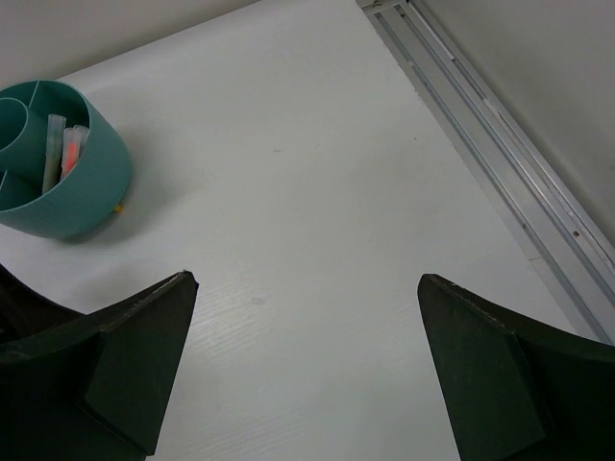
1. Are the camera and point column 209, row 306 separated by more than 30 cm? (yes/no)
yes
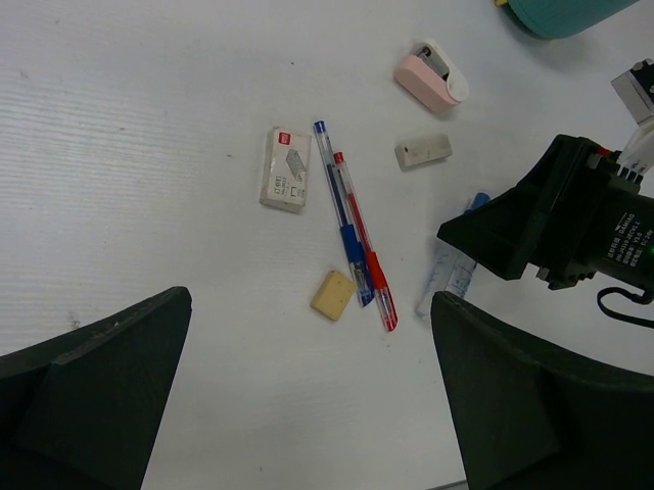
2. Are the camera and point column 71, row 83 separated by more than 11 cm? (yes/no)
yes
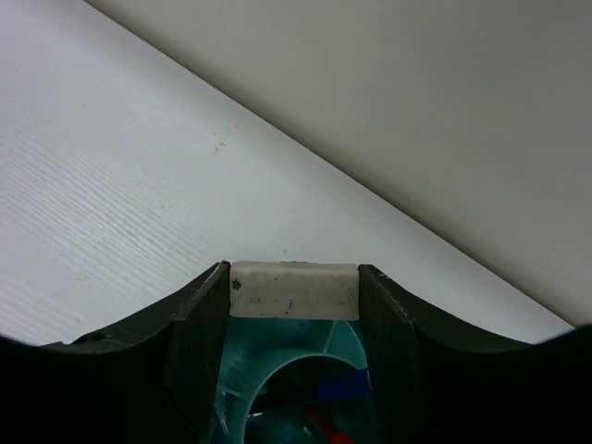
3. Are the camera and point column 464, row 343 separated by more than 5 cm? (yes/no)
yes
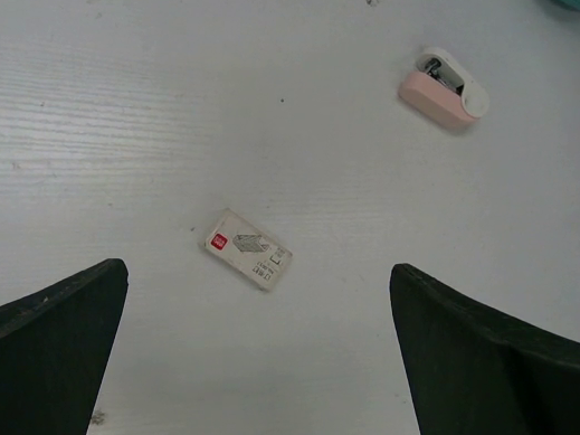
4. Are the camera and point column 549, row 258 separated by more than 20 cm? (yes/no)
yes
